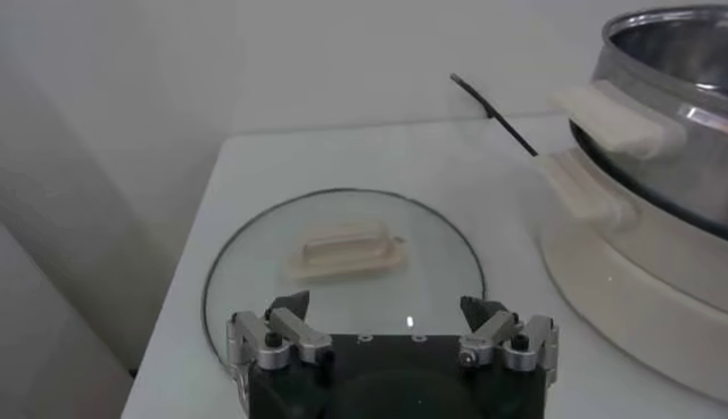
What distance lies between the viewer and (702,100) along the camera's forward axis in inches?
8.18

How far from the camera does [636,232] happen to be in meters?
0.264

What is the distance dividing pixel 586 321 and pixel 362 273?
21.0 centimetres

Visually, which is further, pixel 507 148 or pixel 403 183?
pixel 507 148

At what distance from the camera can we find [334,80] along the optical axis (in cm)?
56.7

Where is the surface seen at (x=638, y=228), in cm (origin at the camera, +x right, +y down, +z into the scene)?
(19.2, 1.2, 26.1)

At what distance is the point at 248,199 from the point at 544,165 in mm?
342

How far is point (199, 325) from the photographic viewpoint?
1.122 feet

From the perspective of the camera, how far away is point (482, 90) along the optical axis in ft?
1.999

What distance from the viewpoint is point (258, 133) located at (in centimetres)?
60.4

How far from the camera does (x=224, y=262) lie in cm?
39.5

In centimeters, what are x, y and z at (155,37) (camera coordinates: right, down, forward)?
(-28.6, -23.6, 50.3)

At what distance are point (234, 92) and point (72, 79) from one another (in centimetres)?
22.1

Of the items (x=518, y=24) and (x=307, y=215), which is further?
(x=518, y=24)

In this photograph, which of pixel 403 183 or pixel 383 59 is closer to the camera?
pixel 403 183

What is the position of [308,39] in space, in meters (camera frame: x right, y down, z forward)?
(-0.081, -0.243, 0.528)

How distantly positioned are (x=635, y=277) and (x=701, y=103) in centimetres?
13.1

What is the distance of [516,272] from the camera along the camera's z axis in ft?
1.252

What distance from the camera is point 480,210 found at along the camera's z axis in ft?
1.491

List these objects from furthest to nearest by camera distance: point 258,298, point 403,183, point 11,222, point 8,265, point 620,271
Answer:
point 11,222, point 8,265, point 403,183, point 258,298, point 620,271

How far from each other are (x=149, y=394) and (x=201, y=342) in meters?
0.053

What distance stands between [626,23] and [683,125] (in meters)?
0.147

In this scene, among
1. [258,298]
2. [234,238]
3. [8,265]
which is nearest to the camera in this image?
[258,298]
